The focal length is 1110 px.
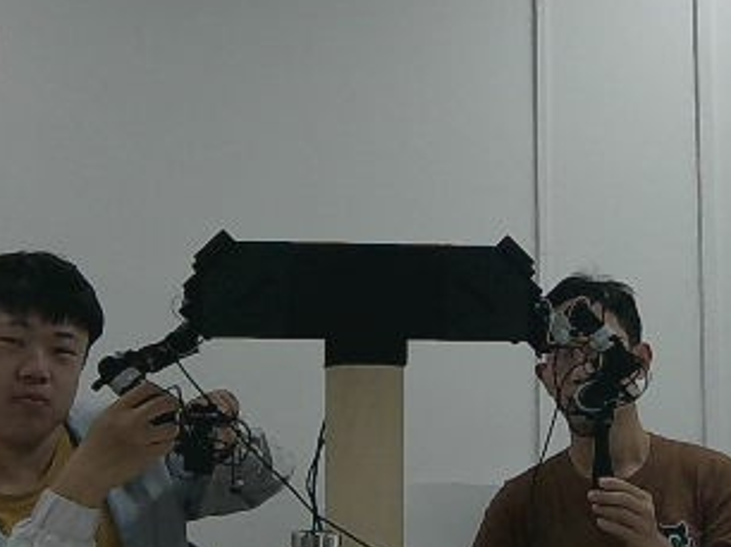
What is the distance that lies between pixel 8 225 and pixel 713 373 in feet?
5.752

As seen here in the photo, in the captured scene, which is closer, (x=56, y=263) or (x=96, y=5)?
(x=56, y=263)

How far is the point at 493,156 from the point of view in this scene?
2.790m

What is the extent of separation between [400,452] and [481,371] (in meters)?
1.396

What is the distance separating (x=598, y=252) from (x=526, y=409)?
17.31 inches

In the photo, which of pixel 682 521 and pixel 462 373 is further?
pixel 462 373

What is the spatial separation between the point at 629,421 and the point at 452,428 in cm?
86.7

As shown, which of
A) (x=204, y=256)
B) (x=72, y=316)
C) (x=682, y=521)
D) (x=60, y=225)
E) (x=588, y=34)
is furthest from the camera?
(x=588, y=34)

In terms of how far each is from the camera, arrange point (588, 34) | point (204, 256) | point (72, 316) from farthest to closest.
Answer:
point (588, 34) > point (72, 316) > point (204, 256)

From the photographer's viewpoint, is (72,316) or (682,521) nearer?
(72,316)

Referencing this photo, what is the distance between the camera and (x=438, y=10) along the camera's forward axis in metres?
2.827

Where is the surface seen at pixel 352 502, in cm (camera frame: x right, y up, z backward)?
(-1.5, -27.5, -132.7)

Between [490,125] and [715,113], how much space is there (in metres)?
0.594

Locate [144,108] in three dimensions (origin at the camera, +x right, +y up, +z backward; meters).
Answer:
(-0.532, 0.397, -2.721)

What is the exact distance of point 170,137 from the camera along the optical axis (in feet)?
8.916

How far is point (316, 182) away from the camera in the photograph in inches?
107.85

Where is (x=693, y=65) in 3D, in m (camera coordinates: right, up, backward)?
(0.855, 0.541, -2.870)

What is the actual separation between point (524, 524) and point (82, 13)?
1.666 meters

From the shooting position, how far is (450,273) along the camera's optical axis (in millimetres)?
1372

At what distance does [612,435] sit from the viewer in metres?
1.836

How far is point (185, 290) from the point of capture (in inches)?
54.16

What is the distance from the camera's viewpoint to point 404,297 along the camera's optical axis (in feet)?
4.490

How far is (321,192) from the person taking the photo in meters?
2.737
